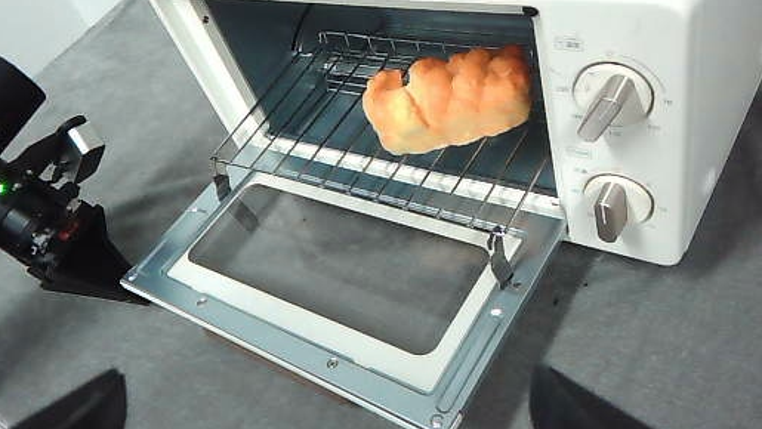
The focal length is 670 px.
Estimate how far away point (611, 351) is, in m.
0.397
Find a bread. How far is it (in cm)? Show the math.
Pixel: (465, 98)
Edges: (367, 117), (529, 82)
Apparent size = √((529 - 367)² + (117 - 82)²) = 166 px
Actual size ≈ 10.4 cm
Depth = focal length · actual size / apparent size = 670 · 10.4 / 166 = 42.0 cm
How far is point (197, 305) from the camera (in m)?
0.483
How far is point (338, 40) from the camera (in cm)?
59.9
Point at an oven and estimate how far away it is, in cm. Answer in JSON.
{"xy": [376, 271], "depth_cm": 49.9}
